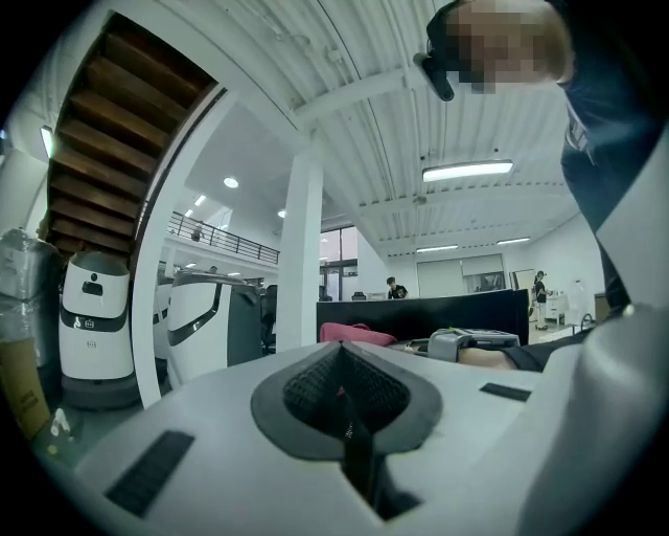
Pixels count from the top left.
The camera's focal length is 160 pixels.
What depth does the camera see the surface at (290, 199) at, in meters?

Approx. 1.332 m

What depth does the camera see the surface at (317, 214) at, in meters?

Approx. 1.345 m

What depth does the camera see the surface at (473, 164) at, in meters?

Approx. 1.303 m

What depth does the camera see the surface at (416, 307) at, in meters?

Approx. 0.234 m

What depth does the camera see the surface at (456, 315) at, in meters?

Approx. 0.207 m

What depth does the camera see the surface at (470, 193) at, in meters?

Approx. 2.102 m

